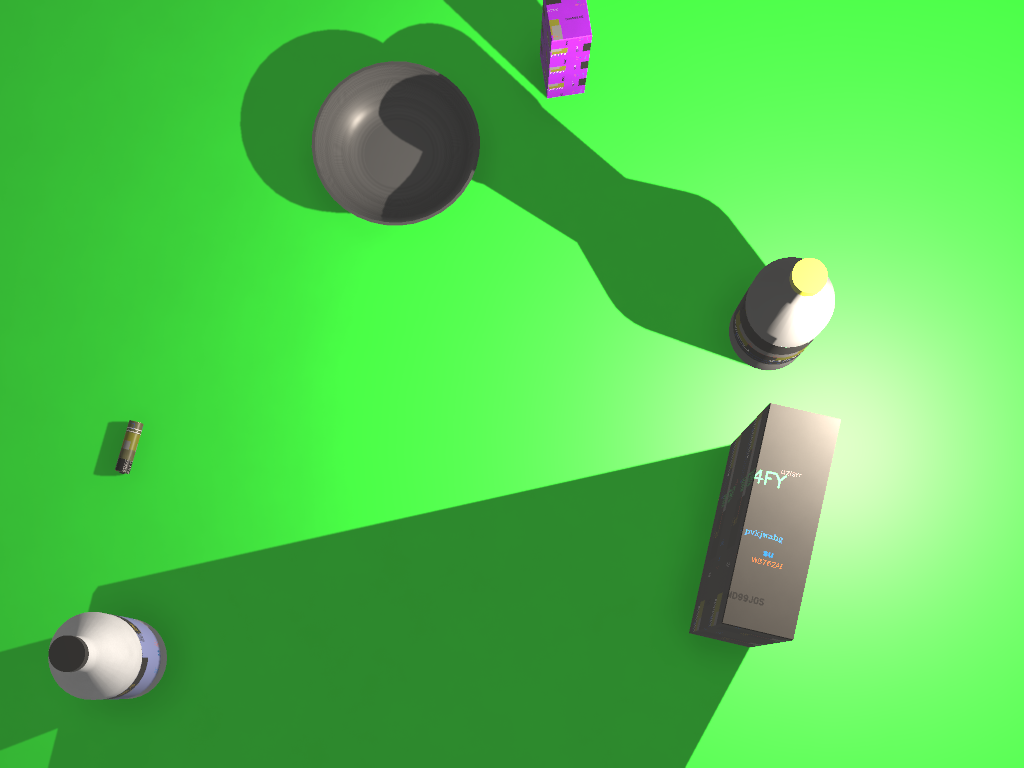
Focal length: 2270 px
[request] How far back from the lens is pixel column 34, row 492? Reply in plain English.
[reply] Maybe 7.1 feet.
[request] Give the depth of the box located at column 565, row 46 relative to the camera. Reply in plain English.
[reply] Around 6.7 feet.
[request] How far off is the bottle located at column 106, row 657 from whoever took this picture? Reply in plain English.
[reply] Depth: 6.3 feet.
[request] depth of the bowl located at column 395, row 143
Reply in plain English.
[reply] The camera is 7.3 feet from the bowl located at column 395, row 143.
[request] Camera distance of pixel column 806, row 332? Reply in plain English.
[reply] 6.6 feet, roughly.
